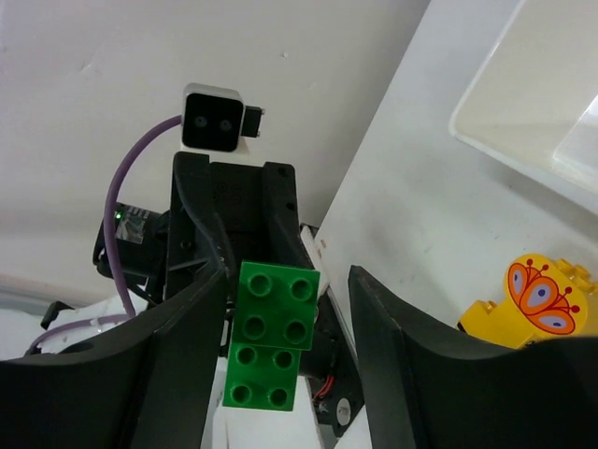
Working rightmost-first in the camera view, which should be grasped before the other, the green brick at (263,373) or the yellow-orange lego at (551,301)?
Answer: the yellow-orange lego
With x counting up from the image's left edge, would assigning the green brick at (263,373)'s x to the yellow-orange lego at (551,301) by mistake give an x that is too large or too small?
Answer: too small
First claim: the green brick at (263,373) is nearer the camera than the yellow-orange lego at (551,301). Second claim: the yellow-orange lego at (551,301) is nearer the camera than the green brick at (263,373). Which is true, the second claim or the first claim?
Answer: the first claim
